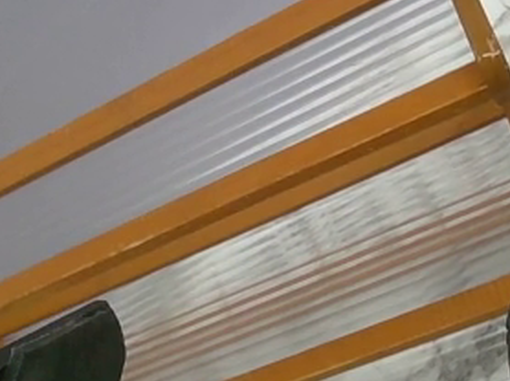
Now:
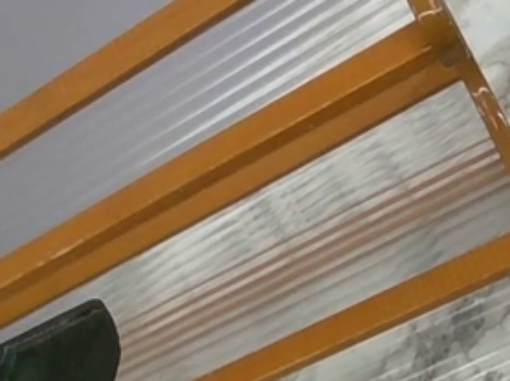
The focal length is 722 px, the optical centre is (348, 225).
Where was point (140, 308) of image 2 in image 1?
[175, 311]
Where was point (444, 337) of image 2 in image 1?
[468, 361]
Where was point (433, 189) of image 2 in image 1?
[467, 219]
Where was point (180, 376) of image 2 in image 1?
[209, 379]
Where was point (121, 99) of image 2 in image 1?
[195, 111]
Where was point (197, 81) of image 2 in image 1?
[266, 100]
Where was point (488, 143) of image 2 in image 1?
out of view
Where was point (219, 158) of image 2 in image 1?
[285, 171]
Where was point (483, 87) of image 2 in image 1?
out of view
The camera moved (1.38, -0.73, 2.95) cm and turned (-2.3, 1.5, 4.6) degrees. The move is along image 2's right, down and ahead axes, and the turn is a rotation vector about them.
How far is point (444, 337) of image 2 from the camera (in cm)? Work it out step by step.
Same point in image 1: (468, 361)
Lens distortion: small
With the camera's turn undone = (468, 361) rotated by (2.3, -1.5, -4.6) degrees = (457, 322)
Disparity in y = 322 - 337 = -15 px
Pixels from centre = 322 - 225 = 97 px
Depth = (focal length * move down - pixels from centre * move ahead) / disparity = (722 * (-0.73) - 97 * 2.95) / (-15) = (-527.06 - 286.15) / (-15) = -813.21 / (-15) = 54.2 cm
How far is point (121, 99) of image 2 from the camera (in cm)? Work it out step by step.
Same point in image 1: (195, 111)
Lens distortion: small
With the camera's turn undone = (195, 111) rotated by (2.3, -1.5, -4.6) degrees = (164, 94)
Disparity in x = 164 - 121 = 43 px
Pixels from centre = 164 - 348 = -184 px
Depth = (focal length * move right - pixels from centre * move ahead) / disparity = (722 * 1.38 - (-184) * 2.95) / 43 = (996.36 - (-542.8)) / 43 = 1539.16 / 43 = 35.8 cm
